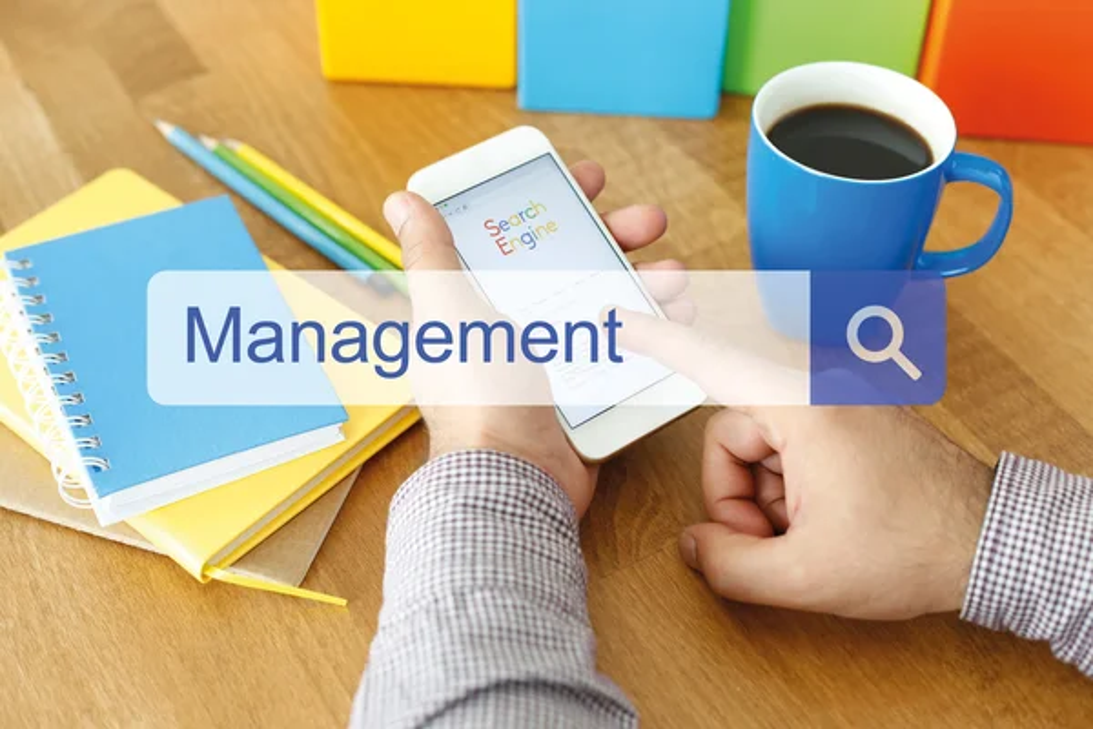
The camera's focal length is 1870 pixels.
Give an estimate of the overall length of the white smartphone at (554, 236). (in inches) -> ~5.7 inches
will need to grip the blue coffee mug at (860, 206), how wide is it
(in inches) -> ~4.5 inches
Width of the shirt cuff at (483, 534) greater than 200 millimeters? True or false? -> false
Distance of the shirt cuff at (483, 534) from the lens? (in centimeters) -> ~69.1 centimeters
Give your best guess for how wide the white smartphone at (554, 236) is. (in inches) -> ~2.3 inches
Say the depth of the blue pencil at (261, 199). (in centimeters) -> ~87.8 centimeters
